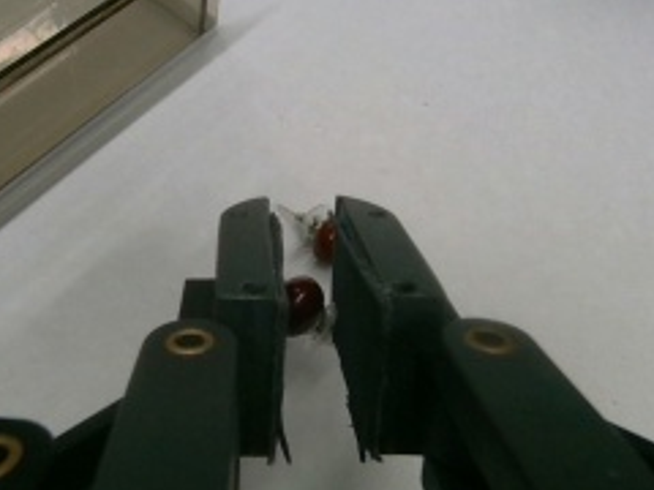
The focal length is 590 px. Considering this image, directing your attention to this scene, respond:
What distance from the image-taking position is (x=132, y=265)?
0.398 feet

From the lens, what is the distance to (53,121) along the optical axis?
4.73 inches

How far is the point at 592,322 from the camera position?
0.456 feet

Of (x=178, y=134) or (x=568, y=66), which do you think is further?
(x=568, y=66)

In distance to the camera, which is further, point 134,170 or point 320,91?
point 320,91

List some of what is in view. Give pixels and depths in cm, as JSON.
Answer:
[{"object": "white worktop", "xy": [617, 93], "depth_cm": 17.4}]

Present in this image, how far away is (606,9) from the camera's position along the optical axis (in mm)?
190

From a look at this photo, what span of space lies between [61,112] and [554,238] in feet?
0.381

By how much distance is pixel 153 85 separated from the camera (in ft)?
0.469

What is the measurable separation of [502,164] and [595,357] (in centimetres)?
4.9

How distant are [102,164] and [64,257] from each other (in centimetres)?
2.4

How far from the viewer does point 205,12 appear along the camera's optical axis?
0.145 m

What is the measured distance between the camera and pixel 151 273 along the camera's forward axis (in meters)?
0.122

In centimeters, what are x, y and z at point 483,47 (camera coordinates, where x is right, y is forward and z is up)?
(4.3, 17.2, 5.6)

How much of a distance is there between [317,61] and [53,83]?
0.072 m

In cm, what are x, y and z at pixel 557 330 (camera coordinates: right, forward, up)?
(4.8, 13.6, -1.8)

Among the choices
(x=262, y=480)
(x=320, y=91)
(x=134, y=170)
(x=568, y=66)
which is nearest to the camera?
(x=262, y=480)

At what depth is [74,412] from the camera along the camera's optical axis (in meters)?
0.107
